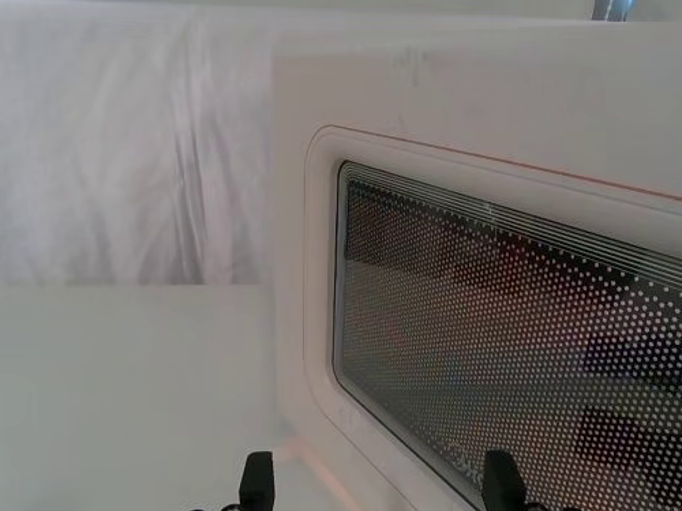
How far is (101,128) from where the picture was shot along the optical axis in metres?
0.632

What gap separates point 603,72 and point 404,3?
78.7 centimetres

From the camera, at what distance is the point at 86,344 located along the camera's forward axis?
48.5cm

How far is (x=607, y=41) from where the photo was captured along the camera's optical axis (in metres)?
0.146

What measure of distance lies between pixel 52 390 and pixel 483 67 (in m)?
0.398

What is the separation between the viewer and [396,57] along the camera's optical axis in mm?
212

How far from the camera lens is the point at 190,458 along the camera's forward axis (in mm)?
349

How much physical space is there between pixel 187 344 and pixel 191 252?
0.710 feet

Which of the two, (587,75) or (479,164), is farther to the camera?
(479,164)

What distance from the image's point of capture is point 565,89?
15.6 centimetres

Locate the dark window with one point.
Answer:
[562,378]

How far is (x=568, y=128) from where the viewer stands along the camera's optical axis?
0.516 ft

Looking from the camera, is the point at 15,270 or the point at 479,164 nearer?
the point at 479,164

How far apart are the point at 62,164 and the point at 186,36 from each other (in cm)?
20.8

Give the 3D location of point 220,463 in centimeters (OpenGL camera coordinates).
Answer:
(-7.8, -13.6, -34.4)

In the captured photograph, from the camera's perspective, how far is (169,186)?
65.7 cm

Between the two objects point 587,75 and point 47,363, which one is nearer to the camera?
point 587,75

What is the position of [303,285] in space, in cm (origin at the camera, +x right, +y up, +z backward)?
(-2.1, -1.7, -30.4)
